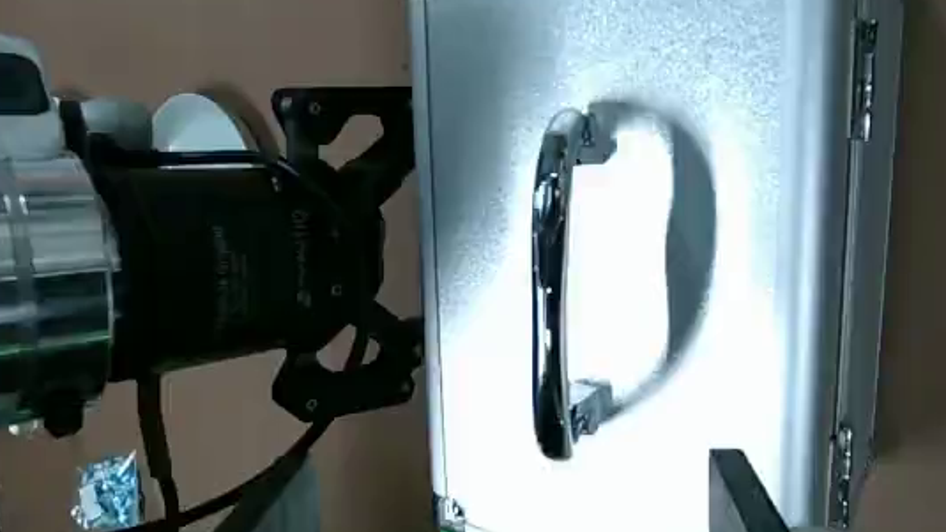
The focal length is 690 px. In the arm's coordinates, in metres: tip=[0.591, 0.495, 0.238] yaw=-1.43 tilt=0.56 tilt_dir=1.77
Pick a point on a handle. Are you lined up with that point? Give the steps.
Handle: pixel (579, 135)
Spot straight below the gripper: (664, 352)
Gap right in the image ≈ -0.020 m
Gap up in the image ≈ 0.072 m
Image right, in the arm's axes = (cos(yaw), sin(yaw)) = (cos(-1.43), sin(-1.43)) = (0.140, -0.990)
Image up, in the arm's axes = (-sin(yaw), cos(yaw)) = (0.990, 0.140)
Move = gap right * image right + gap up * image up = -0.020 * (0.140, -0.990) + 0.072 * (0.990, 0.140) = (0.068, 0.030) m
Goal = tip + move = (0.591, 0.495) + (0.068, 0.030) = (0.659, 0.525) m
Length of the move = sqrt(0.068^2 + 0.030^2) = 0.074 m
Lined up (within 0.02 m)? 0.074 >= 0.02, so no
